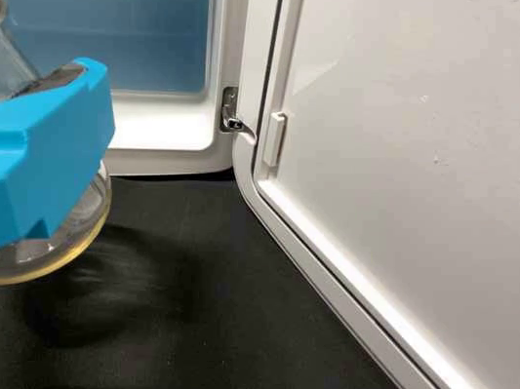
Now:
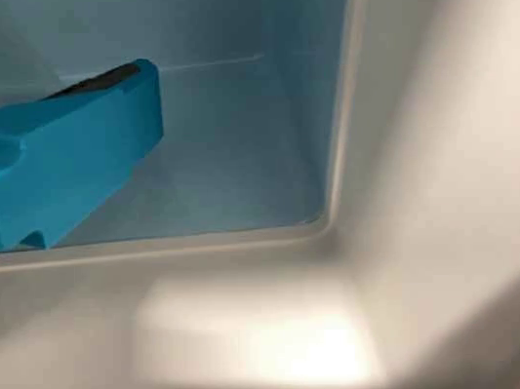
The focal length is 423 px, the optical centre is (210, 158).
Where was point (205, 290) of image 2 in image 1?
[147, 106]
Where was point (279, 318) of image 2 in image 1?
[176, 115]
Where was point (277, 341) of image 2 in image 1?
[174, 120]
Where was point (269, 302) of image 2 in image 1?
[173, 111]
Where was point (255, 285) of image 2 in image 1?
[168, 107]
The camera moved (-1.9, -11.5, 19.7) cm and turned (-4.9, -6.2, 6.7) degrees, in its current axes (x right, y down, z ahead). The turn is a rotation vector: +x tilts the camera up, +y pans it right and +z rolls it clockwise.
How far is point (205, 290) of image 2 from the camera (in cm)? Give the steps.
In image 1: (147, 106)
Lens distortion: small
With the camera's turn undone = (147, 106) rotated by (4.9, 6.2, -6.7) degrees = (185, 75)
Disparity in y = 75 - 290 = -215 px
Pixels from centre = 75 - 158 = -83 px
Depth = (focal length · move down - pixels from centre · move ahead) / disparity = (423 · (-11.5) - (-83) · 19.7) / (-215) = (-4864.5 - (-1635.1)) / (-215) = -3229.4 / (-215) = 15.0 cm
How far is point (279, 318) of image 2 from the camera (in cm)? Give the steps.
In image 1: (176, 115)
Lens distortion: small
With the camera's turn undone = (176, 115) rotated by (4.9, 6.2, -6.7) degrees = (215, 80)
Disparity in y = 80 - 318 = -238 px
Pixels from centre = 80 - 158 = -78 px
Depth = (focal length · move down - pixels from centre · move ahead) / disparity = (423 · (-11.5) - (-78) · 19.7) / (-238) = (-4864.5 - (-1536.6)) / (-238) = -3327.9 / (-238) = 14.0 cm
